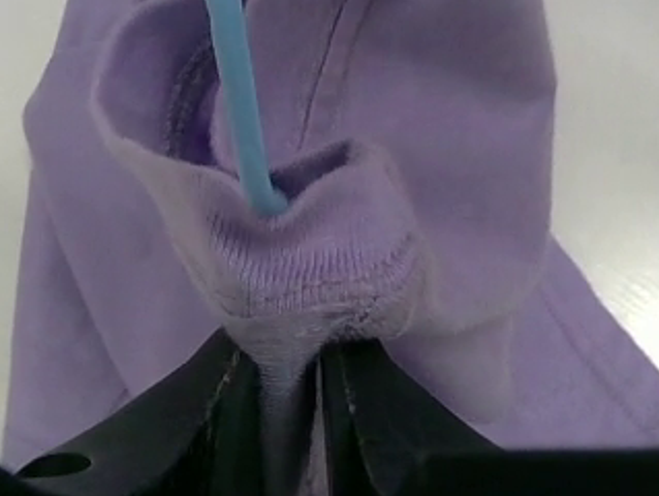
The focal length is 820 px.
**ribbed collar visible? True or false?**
True

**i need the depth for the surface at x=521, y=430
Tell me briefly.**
Around 11.3 inches.

